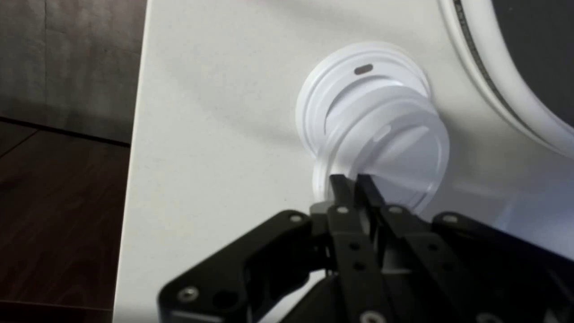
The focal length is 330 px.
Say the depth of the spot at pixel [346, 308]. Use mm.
Approximately 72mm.

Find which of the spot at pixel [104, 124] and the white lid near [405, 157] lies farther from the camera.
The spot at pixel [104, 124], by depth.

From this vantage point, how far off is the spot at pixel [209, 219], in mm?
It's 244mm away.

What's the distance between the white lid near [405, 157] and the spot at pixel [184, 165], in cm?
About 14.0cm apart.

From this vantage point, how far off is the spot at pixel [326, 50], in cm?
19.3cm from the camera.

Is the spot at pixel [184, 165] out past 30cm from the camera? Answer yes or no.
no

